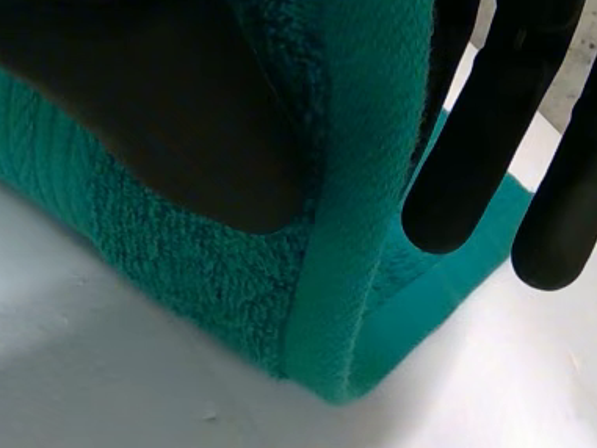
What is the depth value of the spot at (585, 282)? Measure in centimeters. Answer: 36.1 cm
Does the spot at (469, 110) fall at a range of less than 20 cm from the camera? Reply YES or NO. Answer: YES
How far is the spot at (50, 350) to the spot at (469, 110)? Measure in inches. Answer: 4.3 in
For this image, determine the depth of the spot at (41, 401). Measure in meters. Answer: 0.136 m
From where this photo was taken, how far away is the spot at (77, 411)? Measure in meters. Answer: 0.139 m
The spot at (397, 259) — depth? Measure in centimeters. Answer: 23.9 cm
